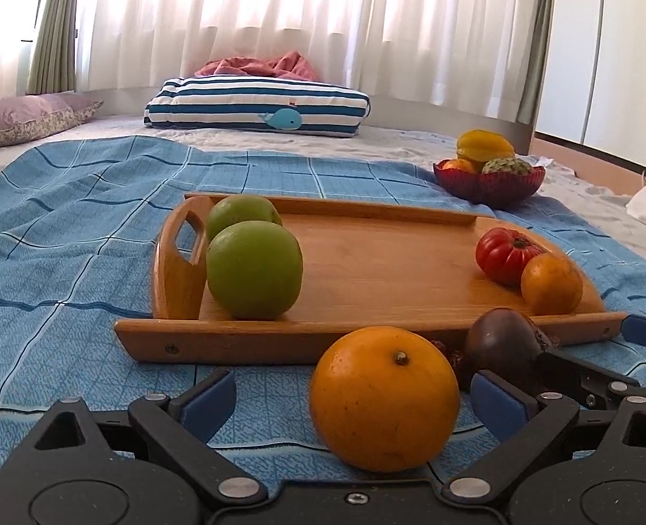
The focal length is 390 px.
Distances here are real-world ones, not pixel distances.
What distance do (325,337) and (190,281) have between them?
0.104m

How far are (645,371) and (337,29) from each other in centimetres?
176.3

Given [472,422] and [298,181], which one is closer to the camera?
[472,422]

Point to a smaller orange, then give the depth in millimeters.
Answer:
[550, 284], 258 millimeters

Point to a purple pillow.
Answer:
(20,116)

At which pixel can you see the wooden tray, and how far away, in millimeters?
(384, 262), 343 millimeters

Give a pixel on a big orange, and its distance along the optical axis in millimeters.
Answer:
[384, 399], 139 millimeters

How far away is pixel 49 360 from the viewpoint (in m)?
0.177

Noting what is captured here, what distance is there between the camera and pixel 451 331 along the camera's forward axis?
21.8 centimetres

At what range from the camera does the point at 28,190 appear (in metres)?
0.451

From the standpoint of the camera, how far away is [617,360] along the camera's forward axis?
233 millimetres

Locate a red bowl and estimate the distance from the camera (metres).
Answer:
[489,183], 0.627 metres

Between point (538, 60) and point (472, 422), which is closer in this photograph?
point (472, 422)

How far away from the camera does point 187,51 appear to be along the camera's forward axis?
147.0cm

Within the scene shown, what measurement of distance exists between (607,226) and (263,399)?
29.90 inches

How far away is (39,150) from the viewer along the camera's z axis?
531 millimetres

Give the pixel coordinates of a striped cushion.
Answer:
(258,105)

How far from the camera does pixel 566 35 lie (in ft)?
4.171

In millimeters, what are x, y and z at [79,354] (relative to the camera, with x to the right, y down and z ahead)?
(-139, 50, 188)

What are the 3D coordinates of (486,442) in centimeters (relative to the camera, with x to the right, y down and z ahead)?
(8.0, 8.9, 16.8)

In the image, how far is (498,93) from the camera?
5.537 feet

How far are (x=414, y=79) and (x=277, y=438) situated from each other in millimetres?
1818

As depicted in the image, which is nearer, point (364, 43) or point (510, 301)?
point (510, 301)
